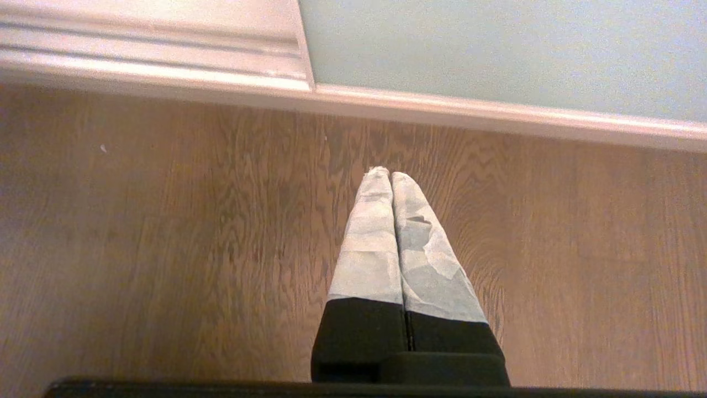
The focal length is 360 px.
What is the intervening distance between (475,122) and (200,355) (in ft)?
2.025

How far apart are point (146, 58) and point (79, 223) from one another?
30.6 centimetres

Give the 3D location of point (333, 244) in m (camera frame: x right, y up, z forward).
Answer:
(-0.036, -0.076, 0.618)

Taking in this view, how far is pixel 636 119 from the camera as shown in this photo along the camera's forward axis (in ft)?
1.897

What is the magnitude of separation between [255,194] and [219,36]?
275 mm

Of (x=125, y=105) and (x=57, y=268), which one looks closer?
(x=57, y=268)

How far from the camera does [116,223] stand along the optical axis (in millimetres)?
616

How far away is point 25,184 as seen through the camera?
62.2cm

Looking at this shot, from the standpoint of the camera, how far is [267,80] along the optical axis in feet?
1.955

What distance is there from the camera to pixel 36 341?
583mm

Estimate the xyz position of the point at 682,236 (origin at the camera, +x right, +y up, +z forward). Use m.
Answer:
(0.605, -0.067, 0.648)

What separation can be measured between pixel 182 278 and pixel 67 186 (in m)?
0.266

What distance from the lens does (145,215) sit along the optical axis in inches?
24.38

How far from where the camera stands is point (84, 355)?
0.581 metres

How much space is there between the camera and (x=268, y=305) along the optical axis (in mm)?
600

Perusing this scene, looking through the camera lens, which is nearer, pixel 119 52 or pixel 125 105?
pixel 119 52

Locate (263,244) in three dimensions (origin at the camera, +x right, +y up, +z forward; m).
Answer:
(-0.158, -0.076, 0.616)

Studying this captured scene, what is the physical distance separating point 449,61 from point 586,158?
1.211ft

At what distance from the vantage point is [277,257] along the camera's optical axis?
0.613m

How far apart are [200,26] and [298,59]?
7.03 inches

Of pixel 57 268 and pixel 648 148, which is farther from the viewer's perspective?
pixel 648 148
